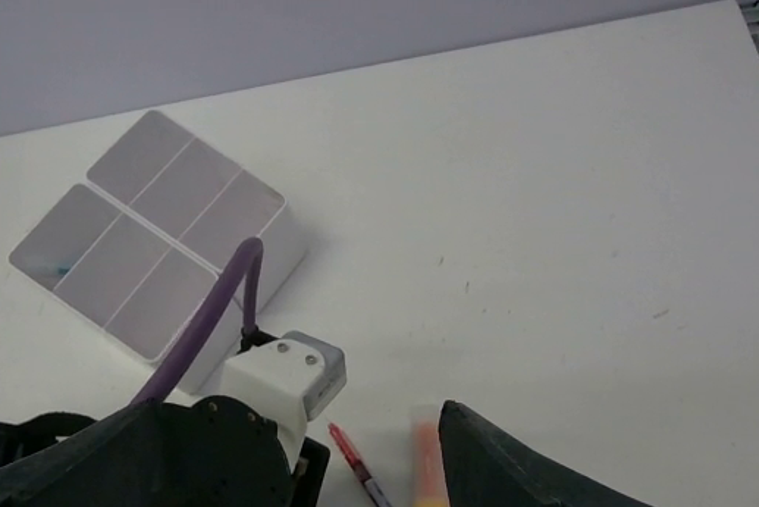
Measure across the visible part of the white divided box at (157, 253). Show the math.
Physical size ≈ 18.6 cm
Endpoints: (102, 329), (227, 158)
Size in pixels = sqrt((227 - 102)^2 + (329 - 158)^2) = 212 px
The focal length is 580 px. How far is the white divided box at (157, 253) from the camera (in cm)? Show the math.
Depth = focal length * physical size / size in pixels = 580 * 18.6 / 212 = 50.9 cm
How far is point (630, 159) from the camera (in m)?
0.511
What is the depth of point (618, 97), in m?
0.548
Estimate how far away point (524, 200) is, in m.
0.521
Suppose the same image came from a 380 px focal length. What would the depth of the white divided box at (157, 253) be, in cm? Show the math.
Depth = focal length * physical size / size in pixels = 380 * 18.6 / 212 = 33.3 cm
